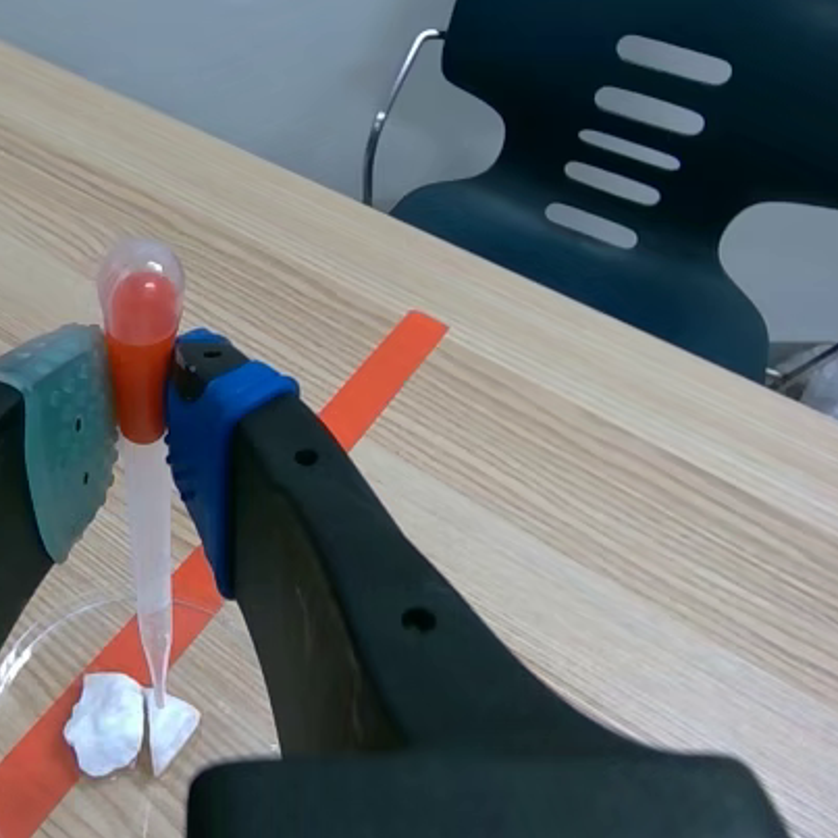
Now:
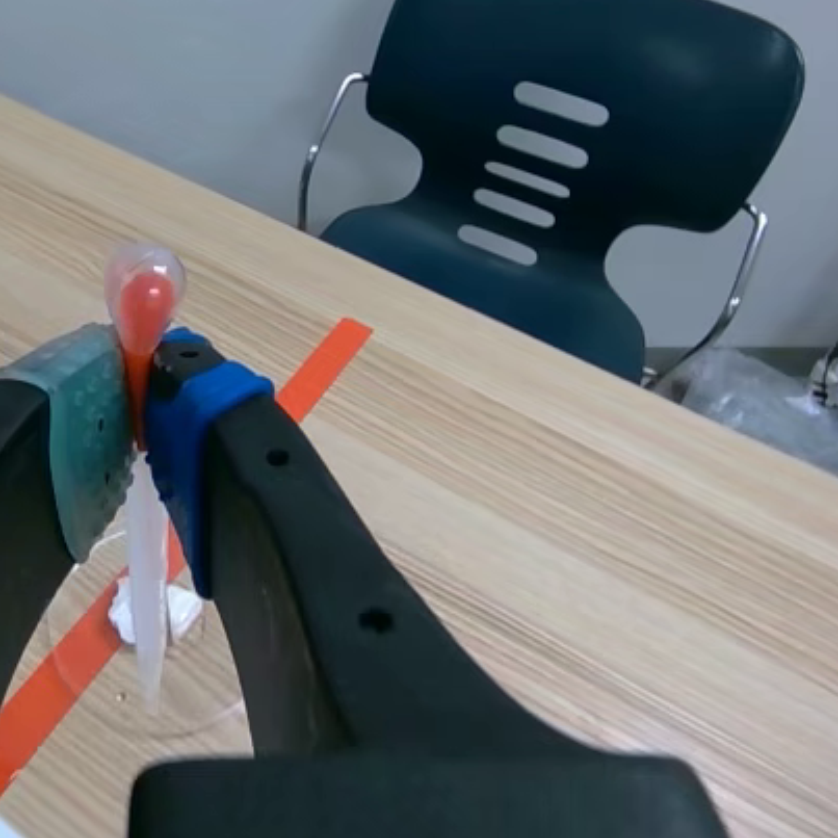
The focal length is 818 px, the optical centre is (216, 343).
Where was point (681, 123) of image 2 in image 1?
[825, 78]
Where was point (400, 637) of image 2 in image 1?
on the gripper
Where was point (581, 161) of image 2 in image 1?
[695, 127]
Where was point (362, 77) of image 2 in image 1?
[438, 34]
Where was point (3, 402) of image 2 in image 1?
on the gripper
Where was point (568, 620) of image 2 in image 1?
[729, 752]
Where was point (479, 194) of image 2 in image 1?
[570, 167]
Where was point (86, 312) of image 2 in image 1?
[80, 301]
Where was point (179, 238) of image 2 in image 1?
[211, 211]
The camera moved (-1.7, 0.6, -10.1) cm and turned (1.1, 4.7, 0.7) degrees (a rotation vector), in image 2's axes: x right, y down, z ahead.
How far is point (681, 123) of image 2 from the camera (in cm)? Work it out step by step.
In image 1: (825, 78)
Lens distortion: too large to triangulate
Estimated depth ≈ 88.1 cm
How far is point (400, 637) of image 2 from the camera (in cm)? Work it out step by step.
In image 1: it moves with the camera, so can't triangulate
Estimated depth ≈ 6.3 cm
